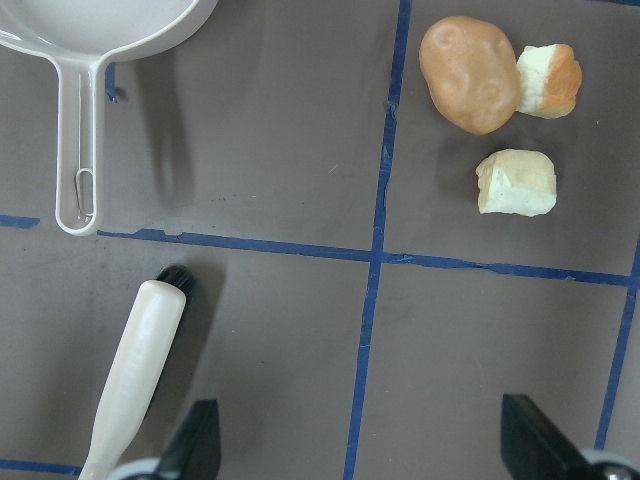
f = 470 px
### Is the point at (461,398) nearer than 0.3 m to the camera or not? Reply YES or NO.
NO

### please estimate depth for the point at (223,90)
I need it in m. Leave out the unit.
0.396

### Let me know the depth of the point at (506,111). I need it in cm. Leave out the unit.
35.3

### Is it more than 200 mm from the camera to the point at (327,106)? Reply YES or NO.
YES

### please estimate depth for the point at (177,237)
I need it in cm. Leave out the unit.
41.5

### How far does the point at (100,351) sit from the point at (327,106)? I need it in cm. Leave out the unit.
30.5

